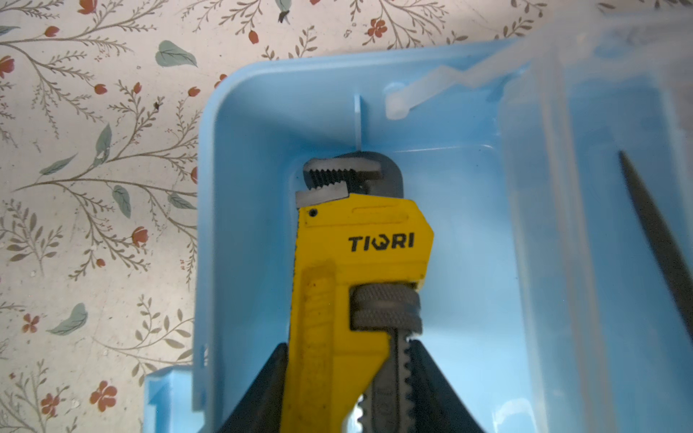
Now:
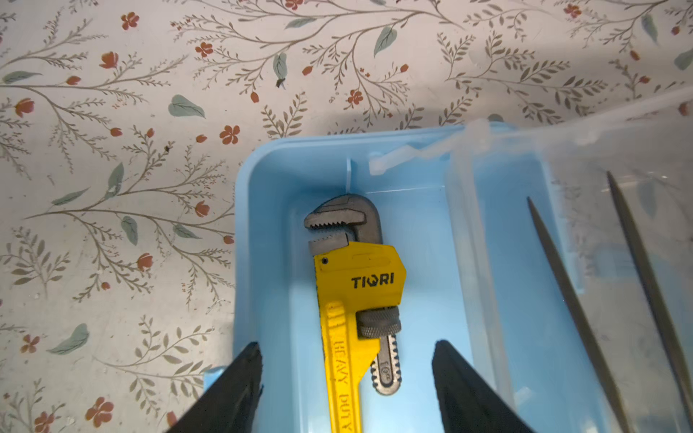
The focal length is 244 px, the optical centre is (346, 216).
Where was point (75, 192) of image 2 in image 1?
[63, 160]
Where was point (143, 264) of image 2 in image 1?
[138, 239]
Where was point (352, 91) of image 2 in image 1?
[373, 20]
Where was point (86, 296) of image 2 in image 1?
[82, 274]
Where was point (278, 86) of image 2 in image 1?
[281, 20]
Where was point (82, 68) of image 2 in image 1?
[60, 16]
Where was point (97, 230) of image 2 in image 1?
[88, 201]
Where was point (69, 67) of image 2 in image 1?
[46, 16]
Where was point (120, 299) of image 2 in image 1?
[117, 277]
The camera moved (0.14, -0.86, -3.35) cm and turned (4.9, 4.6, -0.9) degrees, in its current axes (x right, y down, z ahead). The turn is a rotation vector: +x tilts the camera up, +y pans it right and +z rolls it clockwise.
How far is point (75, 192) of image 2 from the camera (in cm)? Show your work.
In image 1: (63, 160)
Lens distortion: small
Corrected for the turn = (63, 160) rotated by (-4.9, -4.6, 0.9) degrees = (19, 172)
Disparity in x = 19 - 75 = -56 px
Pixels from centre = 19 - 346 = -327 px
Depth = (focal length × move right - pixels from centre × move ahead) / disparity = (244 × 0.14 - (-327) × (-3.35)) / (-56) = (34.16 - 1095.45) / (-56) = -1061.29 / (-56) = 19.0 cm
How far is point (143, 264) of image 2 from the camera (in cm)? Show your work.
In image 1: (138, 239)
Lens distortion: small
Corrected for the turn = (138, 239) rotated by (-4.9, -4.6, 0.9) degrees = (98, 259)
Disparity in x = 98 - 143 = -45 px
Pixels from centre = 98 - 346 = -248 px
Depth = (focal length × move right - pixels from centre × move ahead) / disparity = (244 × 0.14 - (-248) × (-3.35)) / (-45) = (34.16 - 830.8) / (-45) = -796.64 / (-45) = 17.7 cm
